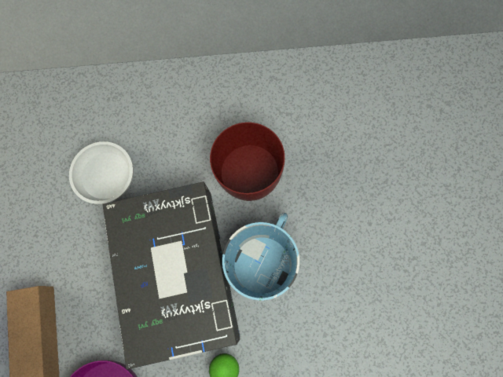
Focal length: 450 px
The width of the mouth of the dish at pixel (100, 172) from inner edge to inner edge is 9.1 centimetres.
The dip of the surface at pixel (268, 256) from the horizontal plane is 0°.
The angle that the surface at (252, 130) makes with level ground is 87°.
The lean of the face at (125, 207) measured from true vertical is 90°.
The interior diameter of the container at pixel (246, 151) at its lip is 10.3 centimetres.
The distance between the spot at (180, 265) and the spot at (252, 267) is 11.9 centimetres.
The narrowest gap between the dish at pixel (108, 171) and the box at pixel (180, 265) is 1.6 centimetres.
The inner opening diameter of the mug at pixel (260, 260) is 9.4 centimetres.
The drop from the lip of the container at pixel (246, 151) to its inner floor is 7.9 centimetres.
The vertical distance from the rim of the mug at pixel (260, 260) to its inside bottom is 9.7 centimetres.
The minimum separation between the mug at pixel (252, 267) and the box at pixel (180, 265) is 0.6 centimetres.
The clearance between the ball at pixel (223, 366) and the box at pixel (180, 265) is 1.3 centimetres.
